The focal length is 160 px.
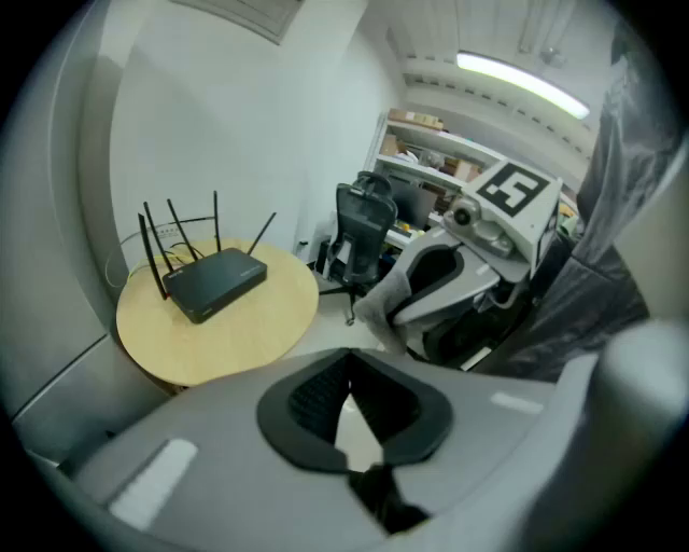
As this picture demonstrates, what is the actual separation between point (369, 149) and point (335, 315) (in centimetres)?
172.1

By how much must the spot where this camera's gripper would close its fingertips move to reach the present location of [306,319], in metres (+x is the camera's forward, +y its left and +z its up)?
(0.279, 0.110, -0.060)

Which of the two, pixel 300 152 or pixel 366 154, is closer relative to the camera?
pixel 300 152

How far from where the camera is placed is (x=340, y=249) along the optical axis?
3.833 ft

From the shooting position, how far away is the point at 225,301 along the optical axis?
12.68 inches

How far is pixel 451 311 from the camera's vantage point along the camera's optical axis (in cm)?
12.1

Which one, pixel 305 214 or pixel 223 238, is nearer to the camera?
pixel 223 238

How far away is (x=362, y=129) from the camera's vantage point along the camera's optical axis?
1.148m

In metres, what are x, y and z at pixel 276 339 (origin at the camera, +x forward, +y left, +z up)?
(0.317, 0.152, -0.139)

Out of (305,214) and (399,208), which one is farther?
(399,208)

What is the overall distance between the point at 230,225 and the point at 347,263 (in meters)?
0.744

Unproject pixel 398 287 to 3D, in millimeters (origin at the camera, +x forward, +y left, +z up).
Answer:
(128, -42, -11)

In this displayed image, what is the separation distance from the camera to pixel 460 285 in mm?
120

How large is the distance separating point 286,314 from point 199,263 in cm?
28.5

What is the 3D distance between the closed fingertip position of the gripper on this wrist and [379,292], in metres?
0.046

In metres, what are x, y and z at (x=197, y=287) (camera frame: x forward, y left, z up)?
(0.293, 0.341, -0.030)

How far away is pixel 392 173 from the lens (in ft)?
6.135

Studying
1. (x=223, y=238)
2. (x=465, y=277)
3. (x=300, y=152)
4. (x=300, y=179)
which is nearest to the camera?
(x=465, y=277)

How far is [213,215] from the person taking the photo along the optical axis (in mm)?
537

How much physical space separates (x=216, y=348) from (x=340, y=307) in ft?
4.518

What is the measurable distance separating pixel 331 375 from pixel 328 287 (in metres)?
1.658

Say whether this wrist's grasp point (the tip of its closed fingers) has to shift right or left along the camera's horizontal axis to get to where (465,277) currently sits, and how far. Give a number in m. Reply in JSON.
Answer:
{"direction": "right", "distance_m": 0.093}

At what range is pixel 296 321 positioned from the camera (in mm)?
374

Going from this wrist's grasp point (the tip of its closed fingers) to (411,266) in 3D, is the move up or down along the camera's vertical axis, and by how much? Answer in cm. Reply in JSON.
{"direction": "up", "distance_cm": 6.1}

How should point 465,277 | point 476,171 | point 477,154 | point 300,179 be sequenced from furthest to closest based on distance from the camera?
point 476,171 > point 477,154 > point 300,179 > point 465,277

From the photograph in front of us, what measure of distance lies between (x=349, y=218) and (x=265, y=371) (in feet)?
3.538

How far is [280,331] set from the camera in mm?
336
